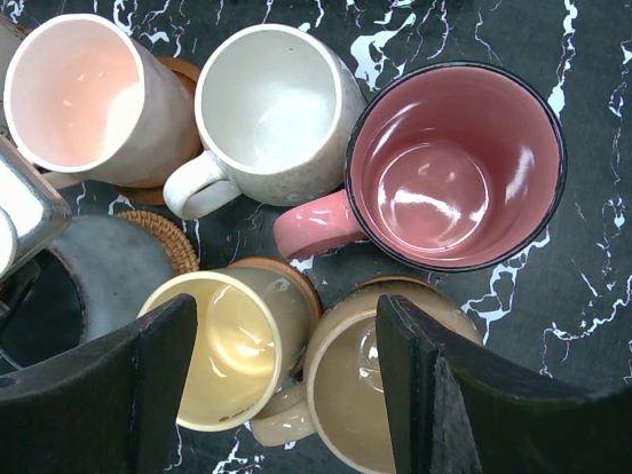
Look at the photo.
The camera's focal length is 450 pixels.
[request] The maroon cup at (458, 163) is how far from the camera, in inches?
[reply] 11.4 inches
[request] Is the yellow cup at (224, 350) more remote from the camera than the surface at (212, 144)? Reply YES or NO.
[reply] YES
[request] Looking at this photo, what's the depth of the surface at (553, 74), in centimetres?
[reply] 29.6 centimetres
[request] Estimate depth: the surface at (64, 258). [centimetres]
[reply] 23.0 centimetres
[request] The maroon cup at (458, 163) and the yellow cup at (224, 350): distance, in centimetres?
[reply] 20.2 centimetres
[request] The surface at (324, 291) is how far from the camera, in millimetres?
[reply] 317 millimetres
